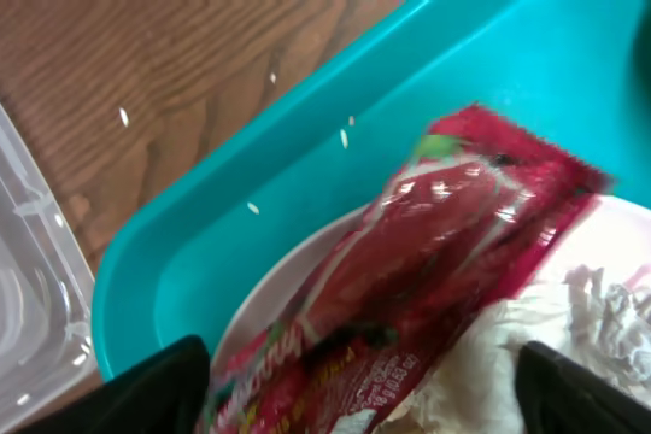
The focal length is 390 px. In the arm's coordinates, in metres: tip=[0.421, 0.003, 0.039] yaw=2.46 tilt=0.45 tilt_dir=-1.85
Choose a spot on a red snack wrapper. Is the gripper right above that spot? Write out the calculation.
Red snack wrapper: at (471, 212)
Going straight down, the gripper lands at: (360, 356)
Offset right in the picture ≈ 0.026 m
Offset up in the picture ≈ 0.035 m
Picture right, in the arm's axes = (cos(yaw), sin(yaw)) = (cos(2.46), sin(2.46)) = (-0.777, 0.630)
Picture up, in the arm's axes = (-sin(yaw), cos(yaw)) = (-0.630, -0.777)
Move = offset right · picture right + offset up · picture up = 0.026 · (-0.777, 0.630) + 0.035 · (-0.630, -0.777) = (-0.042, -0.011) m
Target = tip + move = (0.421, 0.003) + (-0.042, -0.011) = (0.379, -0.008) m
Length of the move = √((-0.042)² + (-0.011)²) = 0.043 m
Lined up (within 0.02 m)? 0.043 ≥ 0.02, so no
